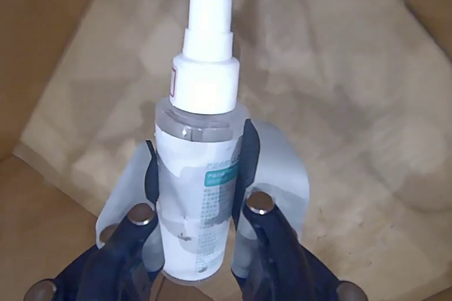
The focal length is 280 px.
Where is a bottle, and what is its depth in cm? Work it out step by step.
Location: (200, 120)
Edge pixels: (155, 125), (240, 139)
Size in pixels = sqrt((240 - 155)^2 + (139 - 125)^2) = 86 px
Physical size ≈ 3.1 cm
Distance = focal length * physical size / size in pixels = 280 * 3.1 / 86 = 10.1 cm
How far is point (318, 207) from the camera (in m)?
0.175
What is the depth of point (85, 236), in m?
0.195
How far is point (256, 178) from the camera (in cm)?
9.2
